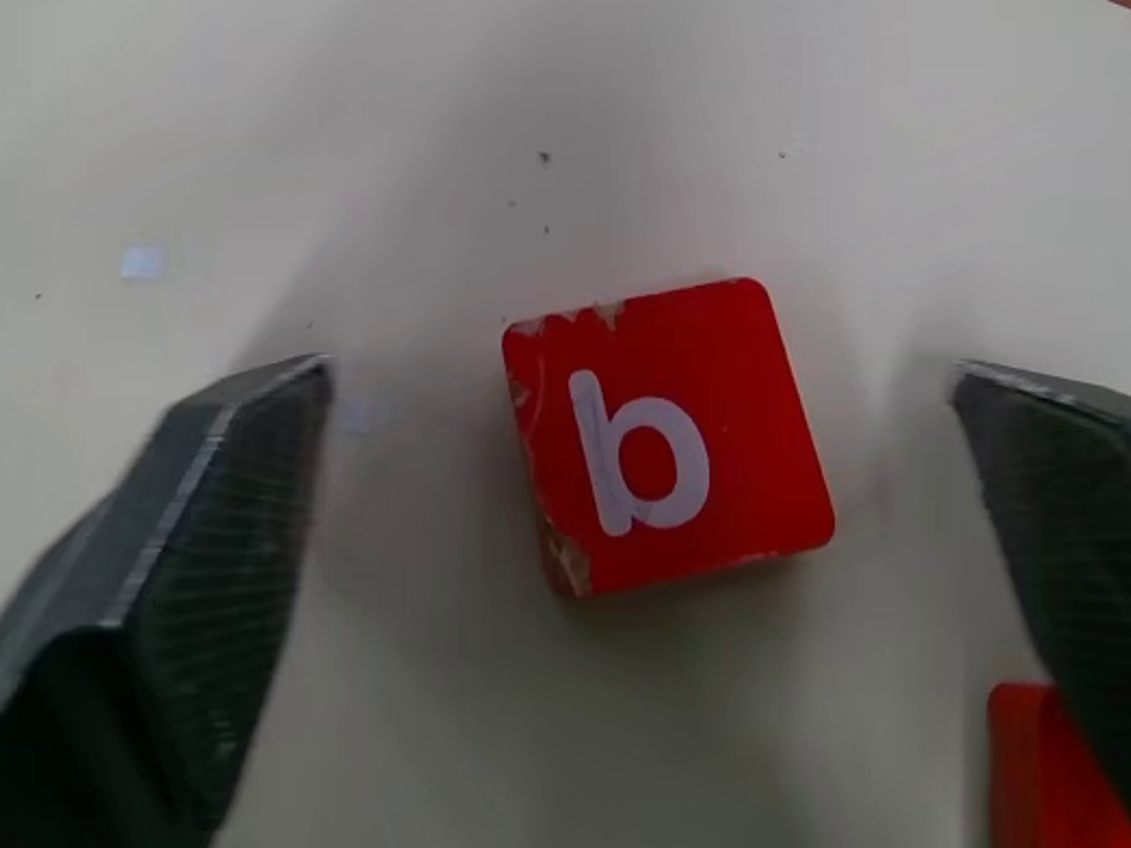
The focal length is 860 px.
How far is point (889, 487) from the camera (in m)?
0.095
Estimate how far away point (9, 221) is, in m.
0.106
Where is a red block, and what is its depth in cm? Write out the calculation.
Position in the image: (667, 442)
Opposite edges: (641, 297), (696, 574)
Size in the image = sqrt((696 - 641)^2 + (574 - 297)^2) = 282 px
Physical size: about 3.0 cm
Depth = focal length * physical size / size in the image = 860 * 3.0 / 282 = 9.1 cm
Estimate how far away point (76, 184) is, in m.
0.108
